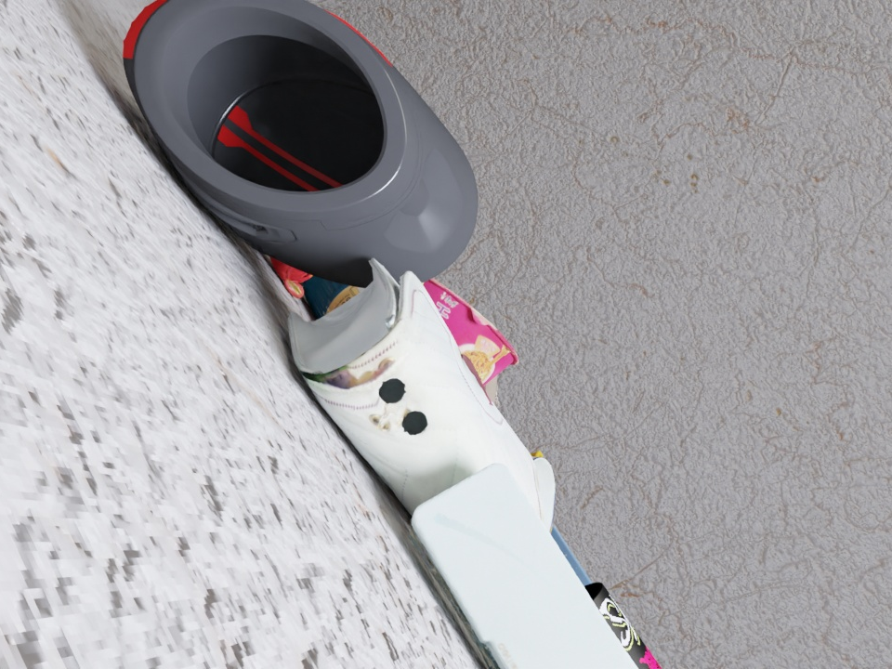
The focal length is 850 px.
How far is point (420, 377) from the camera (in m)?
0.533
